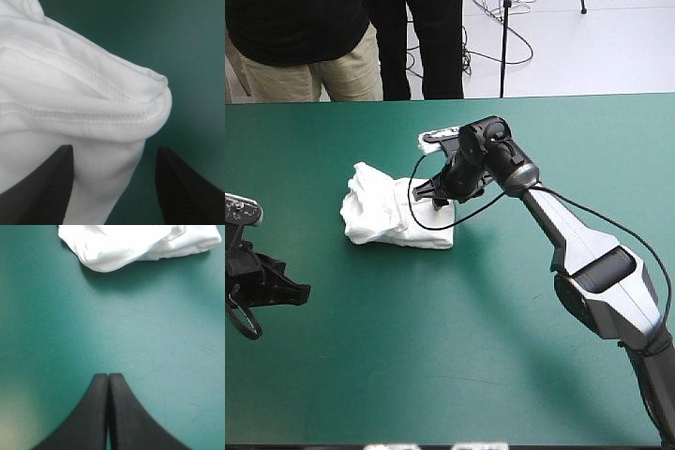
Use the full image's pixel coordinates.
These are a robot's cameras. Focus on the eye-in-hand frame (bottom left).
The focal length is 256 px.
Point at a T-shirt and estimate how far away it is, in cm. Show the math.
Pixel: (136, 235)
Endpoints: (65, 242), (220, 242)
Size in pixels = 220 - 65 = 155 px
Physical size ≈ 22.9 cm
Distance = focal length * physical size / size in pixels = 256 * 22.9 / 155 = 37.8 cm
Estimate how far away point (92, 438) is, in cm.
6.8
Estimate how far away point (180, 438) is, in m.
0.323
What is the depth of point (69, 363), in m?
0.349
